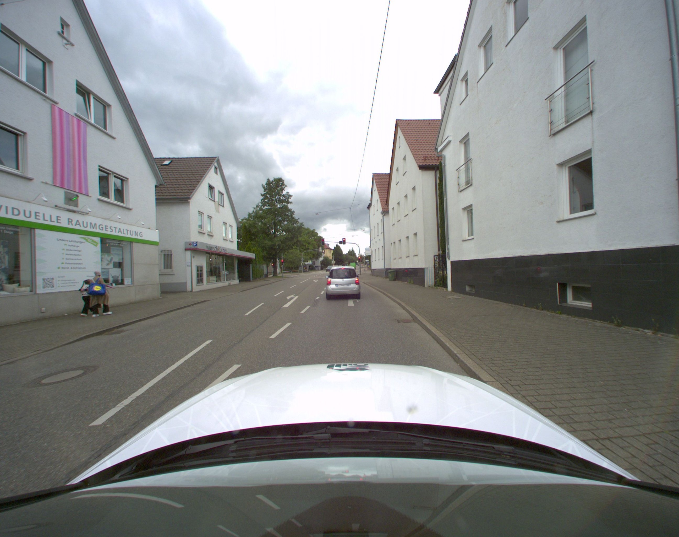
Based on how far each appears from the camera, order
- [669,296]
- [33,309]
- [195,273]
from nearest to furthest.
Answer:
1. [669,296]
2. [33,309]
3. [195,273]

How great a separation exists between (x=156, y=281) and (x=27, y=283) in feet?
19.0

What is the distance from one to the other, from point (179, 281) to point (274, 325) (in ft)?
49.3

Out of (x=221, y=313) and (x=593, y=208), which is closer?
(x=593, y=208)

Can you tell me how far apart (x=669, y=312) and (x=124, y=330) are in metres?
12.4

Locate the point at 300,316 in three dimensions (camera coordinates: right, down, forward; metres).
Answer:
(-1.40, 1.53, 8.07)

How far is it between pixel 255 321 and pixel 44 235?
8.40 metres

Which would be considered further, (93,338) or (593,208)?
(93,338)

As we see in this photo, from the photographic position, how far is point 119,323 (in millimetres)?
7884

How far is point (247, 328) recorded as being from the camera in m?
6.68

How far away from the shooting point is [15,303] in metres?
7.91

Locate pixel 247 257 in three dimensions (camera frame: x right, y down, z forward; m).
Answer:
(-10.97, -1.10, 28.69)

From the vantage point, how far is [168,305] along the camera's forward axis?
38.7ft

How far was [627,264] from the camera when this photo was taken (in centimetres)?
494

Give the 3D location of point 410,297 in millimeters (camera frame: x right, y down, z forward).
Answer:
(2909, 1321, 11084)

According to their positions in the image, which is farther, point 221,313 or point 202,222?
point 202,222

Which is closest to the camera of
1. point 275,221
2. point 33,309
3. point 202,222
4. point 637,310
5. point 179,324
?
point 637,310

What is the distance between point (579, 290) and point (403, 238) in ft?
44.7

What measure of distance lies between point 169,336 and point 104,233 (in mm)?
8463

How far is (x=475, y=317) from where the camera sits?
6632 millimetres

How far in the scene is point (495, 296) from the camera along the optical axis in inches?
355

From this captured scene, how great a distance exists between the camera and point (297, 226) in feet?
151

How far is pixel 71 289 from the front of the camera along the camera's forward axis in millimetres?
9681
